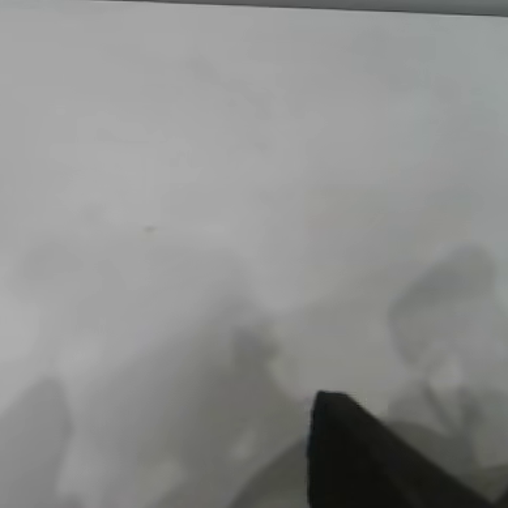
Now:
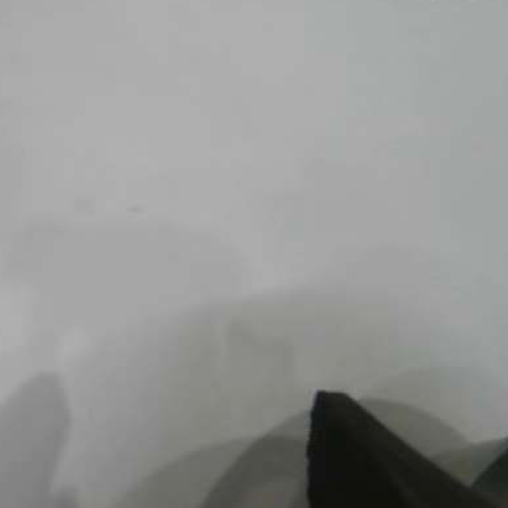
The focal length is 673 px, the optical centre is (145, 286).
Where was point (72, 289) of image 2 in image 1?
[83, 297]
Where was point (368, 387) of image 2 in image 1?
[379, 403]
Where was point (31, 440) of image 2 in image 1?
[40, 447]
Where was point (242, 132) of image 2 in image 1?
[254, 147]
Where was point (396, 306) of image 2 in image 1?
[408, 322]
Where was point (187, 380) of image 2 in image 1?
[196, 391]
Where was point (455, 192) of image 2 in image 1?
[467, 211]
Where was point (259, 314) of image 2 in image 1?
[269, 327]
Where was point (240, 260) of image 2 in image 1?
[251, 273]
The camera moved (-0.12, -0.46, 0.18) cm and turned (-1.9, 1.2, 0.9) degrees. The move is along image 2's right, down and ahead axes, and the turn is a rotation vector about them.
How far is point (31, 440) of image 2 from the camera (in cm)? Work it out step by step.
Same point in image 1: (40, 447)
Lens distortion: small
Without the rotation = (40, 447) rotated by (1.9, -1.2, -0.9) degrees = (29, 426)
Parallax in y = 426 - 440 = -14 px
Pixels from centre = 426 - 286 = 140 px
Depth = (focal length · move down - pixels from centre · move ahead) / parallax = (673 · (-0.46) - 140 · 0.18) / (-14) = (-309.58 - 25.2) / (-14) = -334.78 / (-14) = 23.9 cm
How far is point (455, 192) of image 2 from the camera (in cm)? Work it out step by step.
Same point in image 1: (467, 211)
Lens distortion: small
Without the rotation = (467, 211) rotated by (1.9, -1.2, -0.9) degrees = (450, 184)
Parallax in y = 184 - 192 = -8 px, too small to triangulate
Estimated depth ≈ 36.8 cm
